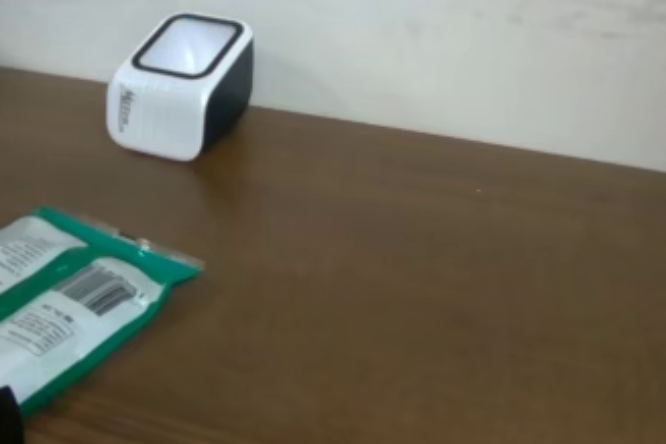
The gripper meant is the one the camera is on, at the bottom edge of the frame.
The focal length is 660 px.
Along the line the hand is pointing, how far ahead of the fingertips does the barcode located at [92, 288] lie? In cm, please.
Roughly 23.6 centimeters ahead of the tips.

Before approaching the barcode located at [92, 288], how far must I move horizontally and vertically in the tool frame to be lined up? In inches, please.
You'd move 5.3 inches to the left and 5.0 inches down.

